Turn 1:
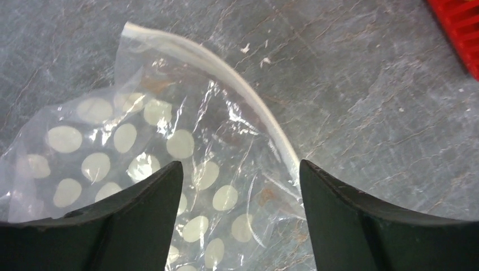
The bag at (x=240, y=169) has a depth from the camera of 26.2 centimetres.
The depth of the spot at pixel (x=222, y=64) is 25.3 centimetres.
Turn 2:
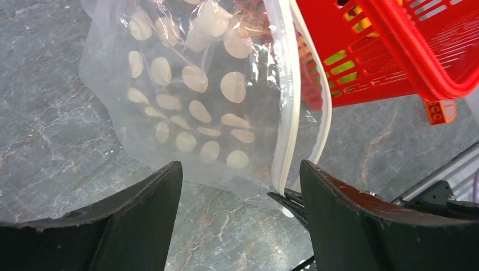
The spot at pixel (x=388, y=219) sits 6.5 centimetres from the camera.
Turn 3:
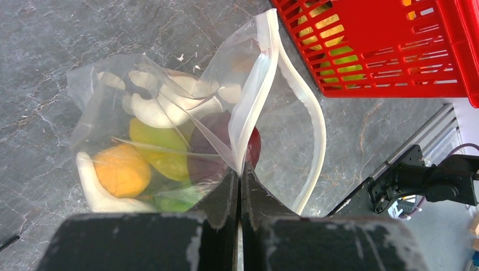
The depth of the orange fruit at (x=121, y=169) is 25.7 centimetres.
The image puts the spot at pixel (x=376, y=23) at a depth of 27.6 centimetres.
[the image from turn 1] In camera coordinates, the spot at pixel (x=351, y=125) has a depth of 26.7 centimetres.
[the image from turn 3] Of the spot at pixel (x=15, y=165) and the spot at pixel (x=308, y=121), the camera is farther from the spot at pixel (x=308, y=121).
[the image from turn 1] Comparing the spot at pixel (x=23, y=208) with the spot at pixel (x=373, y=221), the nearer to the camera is the spot at pixel (x=373, y=221).
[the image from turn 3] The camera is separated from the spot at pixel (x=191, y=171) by 26.7 centimetres.
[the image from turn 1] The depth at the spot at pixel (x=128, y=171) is 25.3 centimetres.
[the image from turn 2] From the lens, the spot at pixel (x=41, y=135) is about 32.7 centimetres away.
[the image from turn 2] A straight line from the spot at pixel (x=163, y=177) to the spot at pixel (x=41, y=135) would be 31.5 centimetres long.
